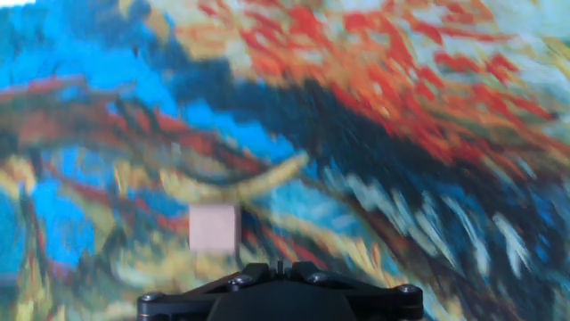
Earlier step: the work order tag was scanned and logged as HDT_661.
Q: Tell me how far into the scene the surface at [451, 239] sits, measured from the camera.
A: I'd say 28.6 centimetres.
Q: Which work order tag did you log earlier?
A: HDT_661
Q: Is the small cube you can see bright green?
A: No, it's pale pink
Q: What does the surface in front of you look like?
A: A colourful, painterly pattern
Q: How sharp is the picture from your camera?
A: Rather blurry and soft
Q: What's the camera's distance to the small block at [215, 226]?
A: The small block at [215, 226] sits about 25.9 centimetres away.
